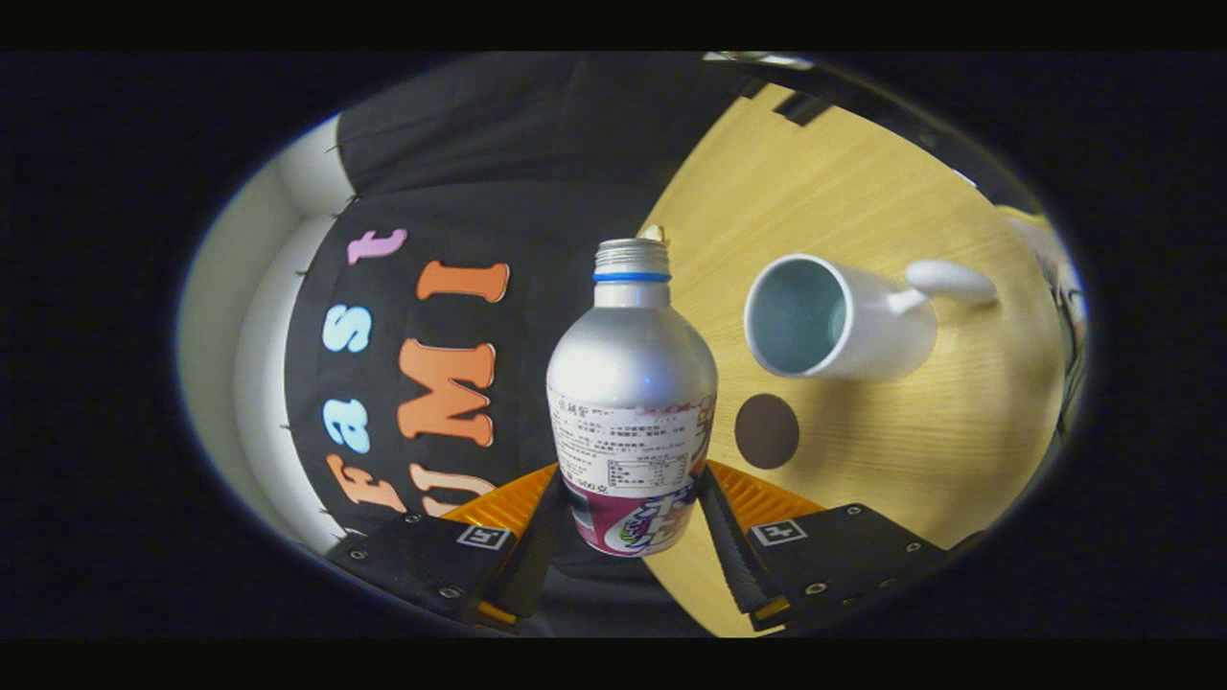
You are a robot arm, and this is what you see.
Query: Before the grasp: does the silver aluminium bottle fit within a 3 cm grip aperture? Return a boolean.
Result: false
Query: From where this photo was taken, how far away is the silver aluminium bottle? Tell me briefly.
Result: 9.2 cm.
Query: In this picture, how far from the camera is the small round dark brown coaster? Tell me briefly.
Result: About 21.5 cm from the camera.
